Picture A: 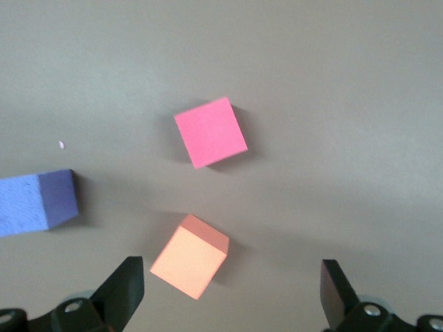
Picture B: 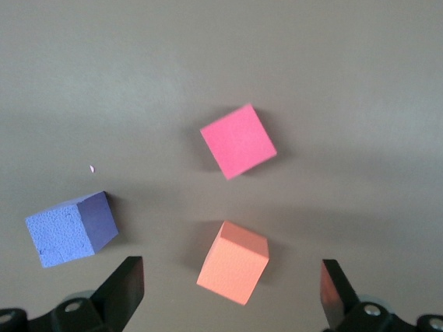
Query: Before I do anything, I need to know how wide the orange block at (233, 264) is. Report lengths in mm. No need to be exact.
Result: 63
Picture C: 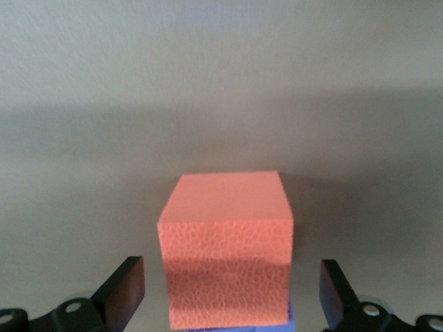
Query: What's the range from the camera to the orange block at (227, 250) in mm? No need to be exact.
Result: 127
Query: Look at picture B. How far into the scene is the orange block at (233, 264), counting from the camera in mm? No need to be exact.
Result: 325
